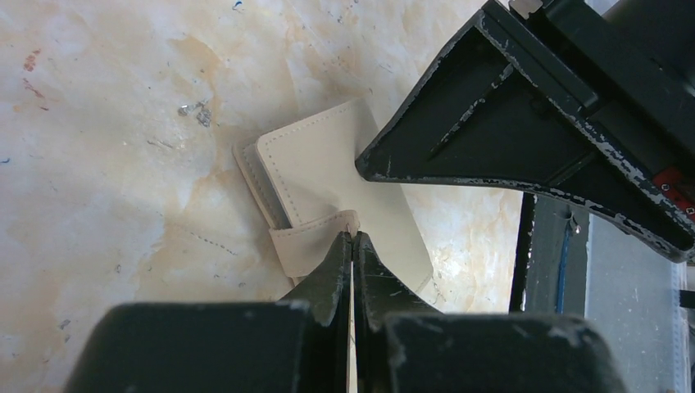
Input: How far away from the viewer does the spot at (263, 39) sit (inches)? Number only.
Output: 6.7
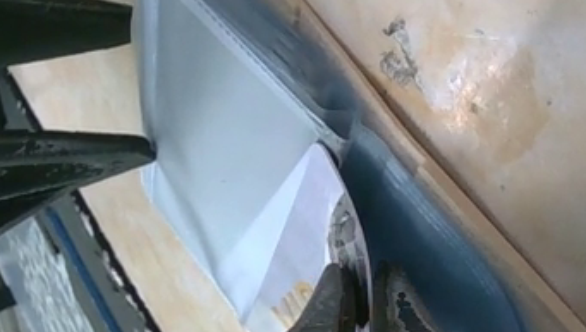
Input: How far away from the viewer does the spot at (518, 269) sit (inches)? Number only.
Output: 4.7
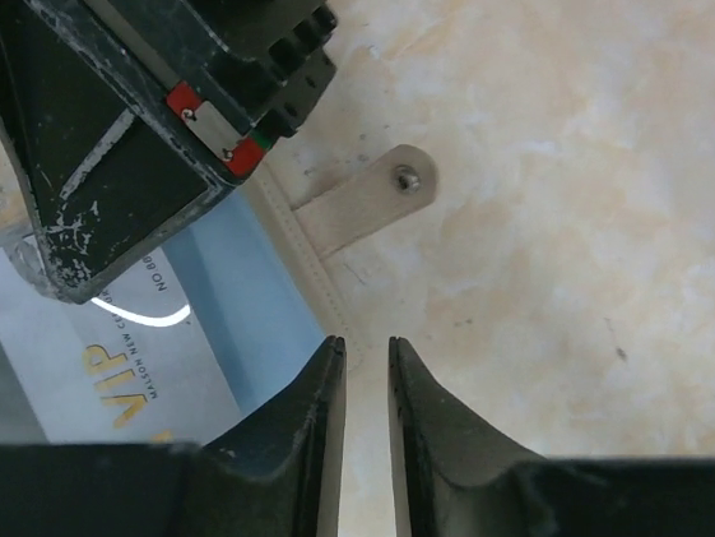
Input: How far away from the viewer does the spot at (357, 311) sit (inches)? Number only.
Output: 8.1
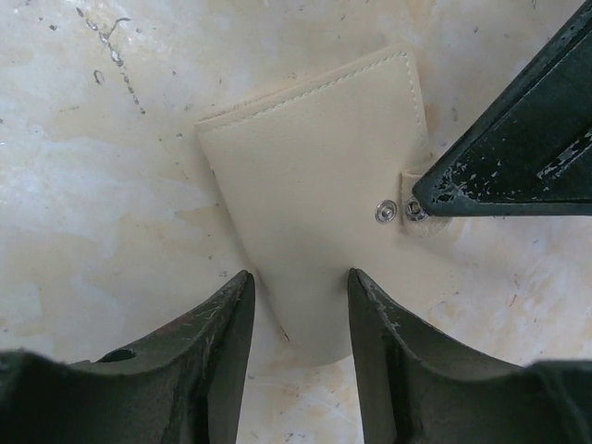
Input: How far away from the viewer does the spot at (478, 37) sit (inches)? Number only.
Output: 6.5
